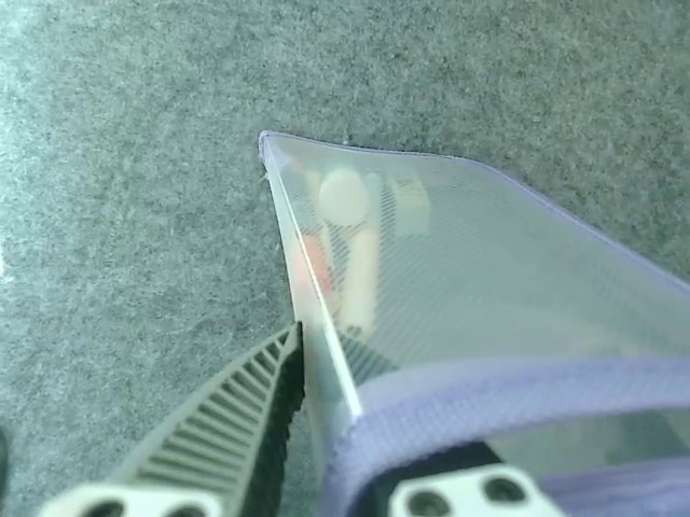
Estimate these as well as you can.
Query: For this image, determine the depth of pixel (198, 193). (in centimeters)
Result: 25.4
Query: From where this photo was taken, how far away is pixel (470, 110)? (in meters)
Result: 0.268
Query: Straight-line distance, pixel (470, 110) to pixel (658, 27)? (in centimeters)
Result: 11.7
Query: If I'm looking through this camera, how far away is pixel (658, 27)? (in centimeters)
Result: 27.2
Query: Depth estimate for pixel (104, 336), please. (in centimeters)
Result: 25.5
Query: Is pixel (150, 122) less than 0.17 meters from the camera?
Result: no
